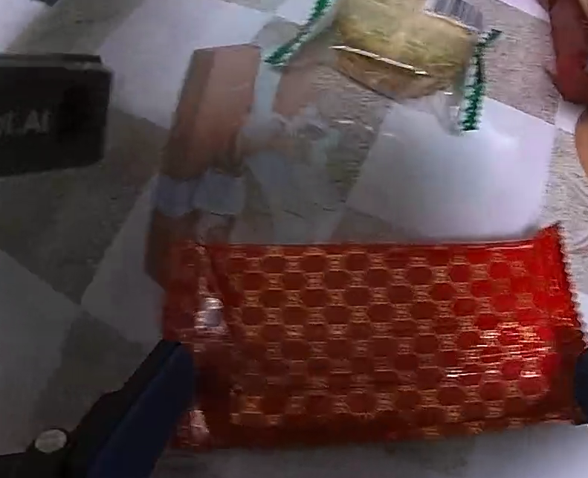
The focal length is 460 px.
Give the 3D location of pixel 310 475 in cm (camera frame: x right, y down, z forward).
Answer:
(0.2, 6.4, 11.3)

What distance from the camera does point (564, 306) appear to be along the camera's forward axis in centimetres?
11.6

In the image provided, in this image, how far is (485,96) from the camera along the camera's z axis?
15.7 centimetres

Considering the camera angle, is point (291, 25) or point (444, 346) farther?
point (291, 25)

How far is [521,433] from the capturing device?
0.365ft

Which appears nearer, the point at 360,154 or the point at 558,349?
the point at 558,349

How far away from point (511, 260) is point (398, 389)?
50 mm

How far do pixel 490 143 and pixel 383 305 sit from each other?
0.073 m

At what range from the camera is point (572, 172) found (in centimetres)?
14.2

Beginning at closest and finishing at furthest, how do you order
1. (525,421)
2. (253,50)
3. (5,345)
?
(525,421) < (5,345) < (253,50)

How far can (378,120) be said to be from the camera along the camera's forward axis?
15.3cm

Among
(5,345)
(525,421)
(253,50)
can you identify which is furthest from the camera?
(253,50)

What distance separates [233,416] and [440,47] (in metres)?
0.132

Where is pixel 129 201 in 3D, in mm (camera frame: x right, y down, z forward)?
(-55, -12, 144)

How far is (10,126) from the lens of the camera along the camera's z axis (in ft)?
0.236

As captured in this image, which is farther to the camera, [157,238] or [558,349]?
[157,238]

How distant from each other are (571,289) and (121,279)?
0.446ft

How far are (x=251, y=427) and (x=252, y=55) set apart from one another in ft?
0.426

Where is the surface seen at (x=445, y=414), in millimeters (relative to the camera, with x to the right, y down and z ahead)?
(38, 47, 109)

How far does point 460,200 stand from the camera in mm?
140

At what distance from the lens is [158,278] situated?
13.4 centimetres

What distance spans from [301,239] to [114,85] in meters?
0.098

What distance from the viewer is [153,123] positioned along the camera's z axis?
15.5 cm
